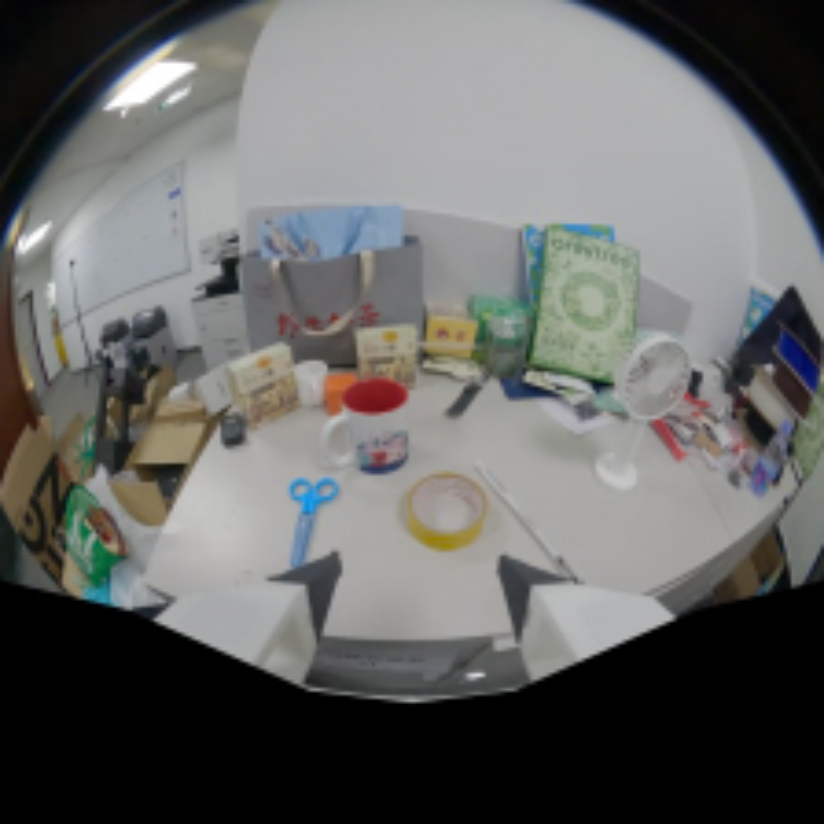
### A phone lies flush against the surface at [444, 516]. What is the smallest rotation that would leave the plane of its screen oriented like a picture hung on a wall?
approx. 90 degrees

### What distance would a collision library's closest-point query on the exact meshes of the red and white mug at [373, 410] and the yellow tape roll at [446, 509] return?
approx. 4.5 cm

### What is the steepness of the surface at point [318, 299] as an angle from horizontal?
approx. 84 degrees

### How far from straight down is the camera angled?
approx. 55 degrees

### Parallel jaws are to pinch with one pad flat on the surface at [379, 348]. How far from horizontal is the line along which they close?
approx. 0 degrees

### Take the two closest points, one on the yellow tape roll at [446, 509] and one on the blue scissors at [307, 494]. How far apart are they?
approx. 9.0 cm

